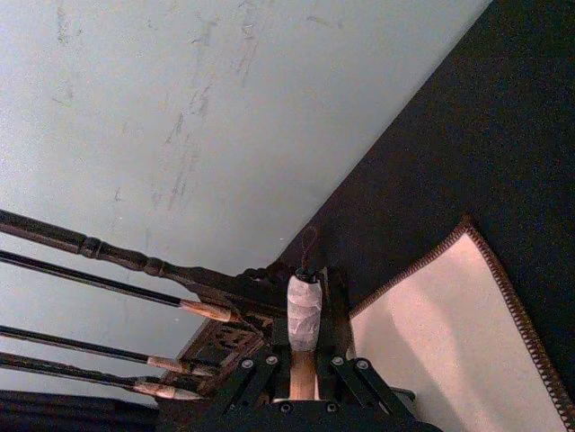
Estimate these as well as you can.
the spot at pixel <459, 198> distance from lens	0.23 m.
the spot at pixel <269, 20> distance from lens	0.28 m.
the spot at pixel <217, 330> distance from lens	0.30 m.
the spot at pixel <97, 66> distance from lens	0.30 m.
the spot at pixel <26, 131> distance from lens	0.35 m.
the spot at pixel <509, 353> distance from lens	0.17 m.
